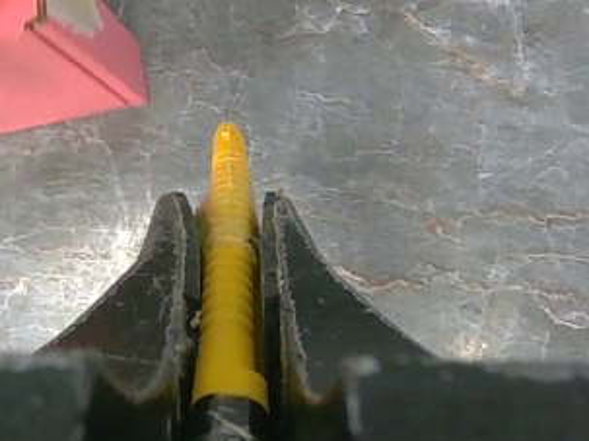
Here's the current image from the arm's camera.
Tell me if the surface at (469, 344) is farther away than the surface at (34, 80). Answer: Yes.
Checking: how far is the surface at (243, 226) from my camera right now? Answer: From the lens, the surface at (243, 226) is about 137 mm away.
If I'm looking through this camera, how far away is the surface at (352, 179)? Answer: The surface at (352, 179) sits 249 mm from the camera.
Depth estimate for the surface at (346, 354), please. Answer: From the viewpoint of this photo, the surface at (346, 354) is 81 mm away.
Of the surface at (243, 168) and the surface at (92, 269), which lies nearer to the camera? Answer: Between the surface at (243, 168) and the surface at (92, 269), the lens is nearest to the surface at (243, 168).
